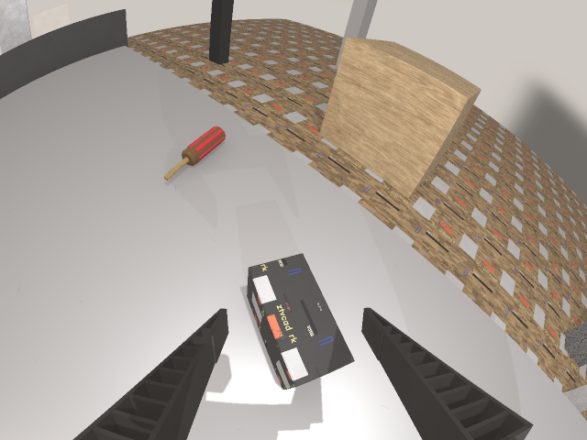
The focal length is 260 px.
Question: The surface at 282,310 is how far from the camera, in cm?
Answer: In camera coordinates, the surface at 282,310 has a depth of 16.5 cm.

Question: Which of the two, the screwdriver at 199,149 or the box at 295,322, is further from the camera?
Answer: Depth comparison of the screwdriver at 199,149 and the box at 295,322: the farther is the screwdriver.

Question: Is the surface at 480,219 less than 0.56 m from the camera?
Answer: No

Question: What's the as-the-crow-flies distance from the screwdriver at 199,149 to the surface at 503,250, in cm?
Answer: A string stretched from the screwdriver at 199,149 to the surface at 503,250 would measure 166.1 cm.

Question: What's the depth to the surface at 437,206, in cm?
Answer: The camera sees the surface at 437,206 at a depth of 132.6 cm.

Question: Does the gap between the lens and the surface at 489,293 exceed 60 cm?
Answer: Yes

